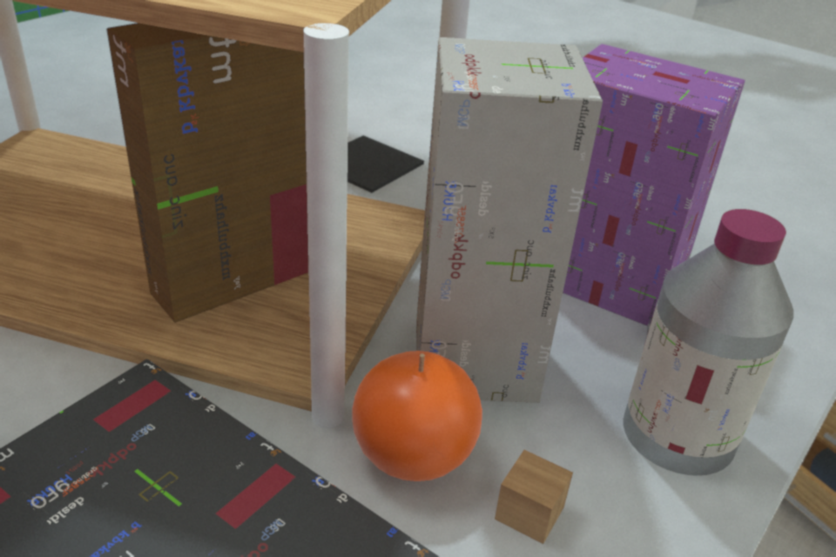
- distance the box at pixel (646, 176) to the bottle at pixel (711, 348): 141 millimetres
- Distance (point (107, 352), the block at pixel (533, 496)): 271 millimetres
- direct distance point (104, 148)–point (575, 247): 407 millimetres
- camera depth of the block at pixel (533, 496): 391 millimetres
